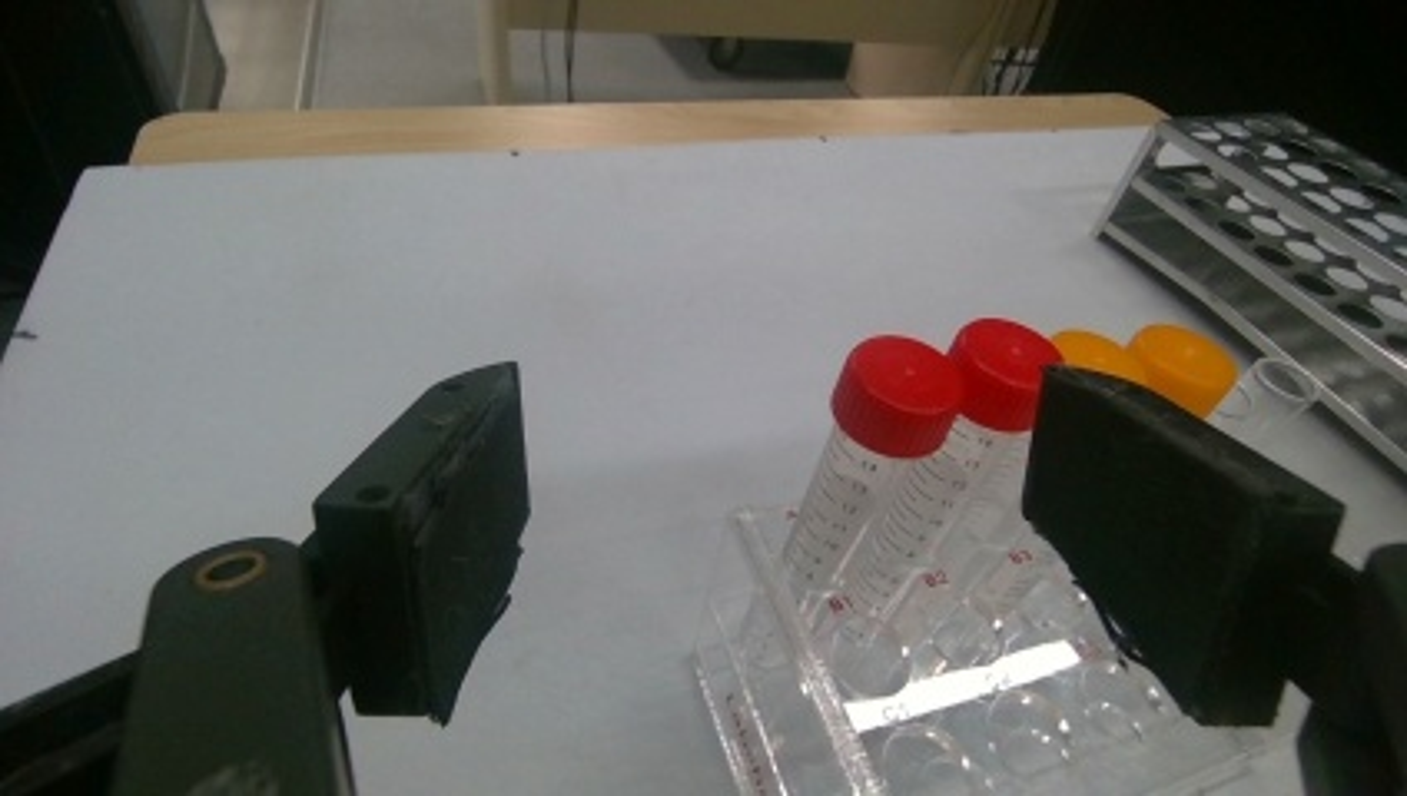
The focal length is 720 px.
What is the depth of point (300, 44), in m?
2.063
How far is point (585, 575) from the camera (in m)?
0.228
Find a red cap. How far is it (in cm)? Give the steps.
Location: (897, 399)
Endpoints: (842, 369), (949, 423)
Size in pixels = √((949 - 842)² + (423 - 369)²) = 120 px
Real size ≈ 2.0 cm
Distance = focal length · real size / size in pixels = 720 · 2.0 / 120 = 12.0 cm
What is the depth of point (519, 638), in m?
0.211
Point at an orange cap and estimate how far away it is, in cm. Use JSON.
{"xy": [1189, 366], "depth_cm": 14.6}
